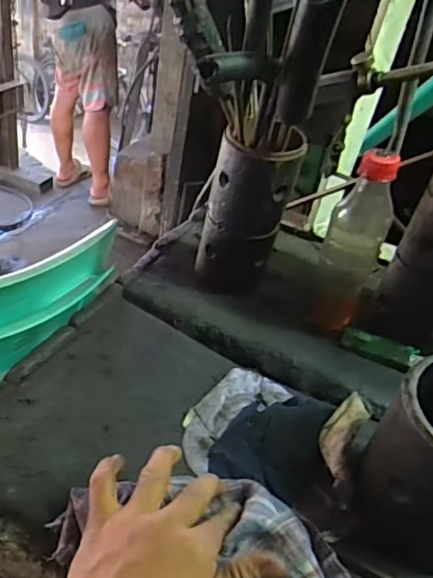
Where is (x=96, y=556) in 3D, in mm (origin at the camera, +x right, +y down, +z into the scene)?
(-74, 166, 318)

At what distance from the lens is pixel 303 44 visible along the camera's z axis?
44.0 centimetres

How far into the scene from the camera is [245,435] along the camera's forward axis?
0.496 meters

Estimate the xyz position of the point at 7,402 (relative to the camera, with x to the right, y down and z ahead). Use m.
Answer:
(-0.191, 0.104, 0.473)

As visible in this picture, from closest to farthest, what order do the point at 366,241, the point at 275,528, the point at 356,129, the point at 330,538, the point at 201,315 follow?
the point at 275,528
the point at 330,538
the point at 366,241
the point at 201,315
the point at 356,129

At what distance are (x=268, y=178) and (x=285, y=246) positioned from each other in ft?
0.794

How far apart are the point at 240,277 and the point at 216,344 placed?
3.24 inches

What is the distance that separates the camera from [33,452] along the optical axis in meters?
0.442

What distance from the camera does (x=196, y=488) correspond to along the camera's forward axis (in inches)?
15.03

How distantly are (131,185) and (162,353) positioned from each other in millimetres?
2123

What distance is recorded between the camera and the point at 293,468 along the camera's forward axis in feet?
1.557

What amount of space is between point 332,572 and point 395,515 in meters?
0.064

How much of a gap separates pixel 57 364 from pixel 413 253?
1.188ft

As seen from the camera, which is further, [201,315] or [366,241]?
[201,315]

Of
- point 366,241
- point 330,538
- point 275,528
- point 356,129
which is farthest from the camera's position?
point 356,129

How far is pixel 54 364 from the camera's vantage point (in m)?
0.525

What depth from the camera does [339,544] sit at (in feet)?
1.466

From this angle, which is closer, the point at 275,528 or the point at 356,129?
the point at 275,528

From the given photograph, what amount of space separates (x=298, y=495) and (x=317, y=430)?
5.9 centimetres

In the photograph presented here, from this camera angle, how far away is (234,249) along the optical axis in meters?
0.627

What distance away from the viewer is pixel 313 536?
0.414 m

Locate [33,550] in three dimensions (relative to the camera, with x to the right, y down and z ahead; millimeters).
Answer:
(-142, 204, 394)

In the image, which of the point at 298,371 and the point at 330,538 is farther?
the point at 298,371
